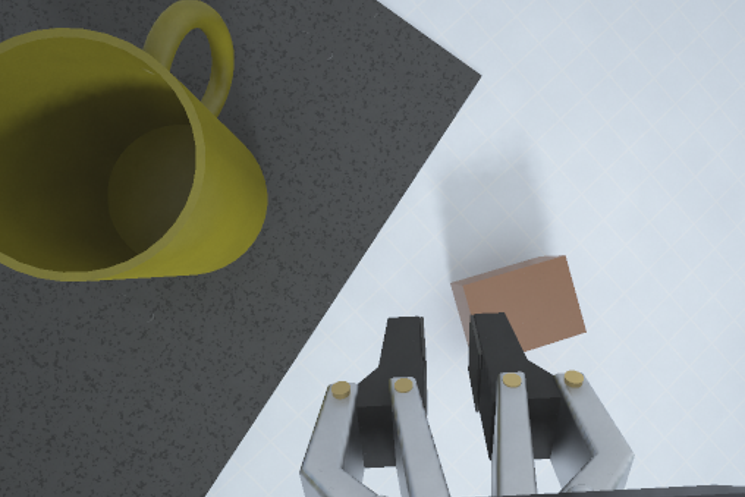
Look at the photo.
tool tip to the block along axis (mm)	82
sideways offset of the mug from fingertips (mm; positive means right)	-162
sideways and up-down fingertip shift to the point at (151, 415) (mm; use signs: + is right and down)	-150, 101
left/right shift for the block (mm; positive means right)	49
gripper translation to the point at (313, 59) (mm; use signs: + is right and down and forward)	-62, -63, 172
the mug approach depth from the gripper tips (mm)	121
